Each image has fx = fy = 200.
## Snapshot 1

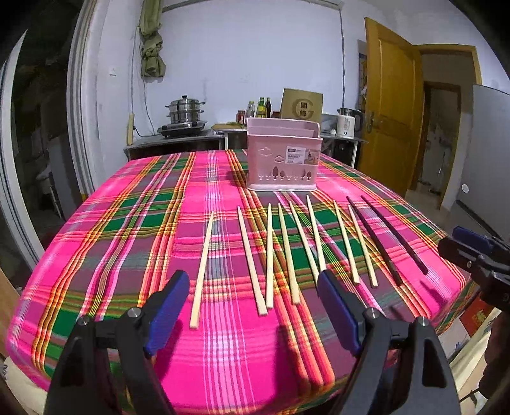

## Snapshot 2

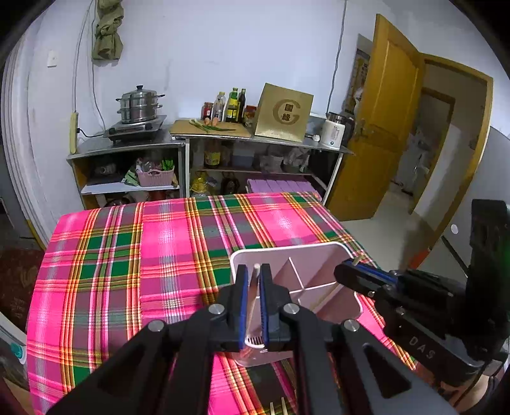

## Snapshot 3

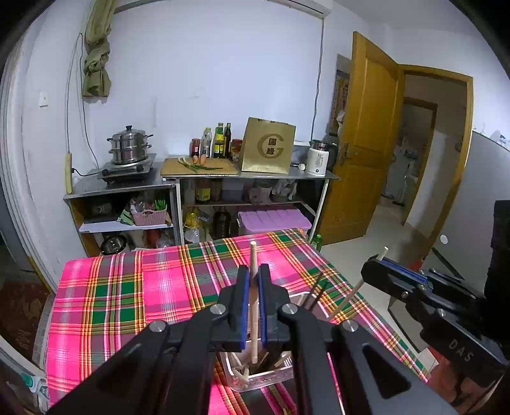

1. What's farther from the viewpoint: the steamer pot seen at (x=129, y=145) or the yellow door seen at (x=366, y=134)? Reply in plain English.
In terms of distance to the camera, between the steamer pot seen at (x=129, y=145) and the yellow door seen at (x=366, y=134) the larger belongs to the yellow door.
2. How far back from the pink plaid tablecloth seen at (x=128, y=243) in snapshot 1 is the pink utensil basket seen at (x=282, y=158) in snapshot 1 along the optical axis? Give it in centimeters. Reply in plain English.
Subtracting the depth of the pink plaid tablecloth seen at (x=128, y=243) in snapshot 1 from that of the pink utensil basket seen at (x=282, y=158) in snapshot 1 gives 12.2 cm.
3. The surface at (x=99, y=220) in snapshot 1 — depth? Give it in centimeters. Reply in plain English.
The camera is separated from the surface at (x=99, y=220) in snapshot 1 by 27.7 cm.
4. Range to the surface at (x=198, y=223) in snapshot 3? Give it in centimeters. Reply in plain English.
The surface at (x=198, y=223) in snapshot 3 is at a depth of 149.0 cm.
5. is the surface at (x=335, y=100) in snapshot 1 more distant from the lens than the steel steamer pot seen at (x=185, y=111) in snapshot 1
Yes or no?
yes
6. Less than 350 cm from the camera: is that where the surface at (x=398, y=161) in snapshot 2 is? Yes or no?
yes
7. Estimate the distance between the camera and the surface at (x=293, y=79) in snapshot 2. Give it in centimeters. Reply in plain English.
The picture puts the surface at (x=293, y=79) in snapshot 2 at a depth of 119.8 cm.
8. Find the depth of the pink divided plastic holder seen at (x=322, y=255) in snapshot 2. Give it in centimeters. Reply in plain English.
The z-distance from the camera to the pink divided plastic holder seen at (x=322, y=255) in snapshot 2 is 24.2 cm.
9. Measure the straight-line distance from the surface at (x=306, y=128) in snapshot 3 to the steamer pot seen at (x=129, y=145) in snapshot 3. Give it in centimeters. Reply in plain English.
In the real scene, the surface at (x=306, y=128) in snapshot 3 and the steamer pot seen at (x=129, y=145) in snapshot 3 are separated by 137.3 cm, point to point.
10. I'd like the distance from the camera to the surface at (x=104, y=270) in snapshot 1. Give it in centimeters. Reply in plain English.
From the lens, the surface at (x=104, y=270) in snapshot 1 is about 18.3 cm away.
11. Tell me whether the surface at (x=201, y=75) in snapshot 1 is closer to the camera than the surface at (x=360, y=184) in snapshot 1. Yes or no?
no
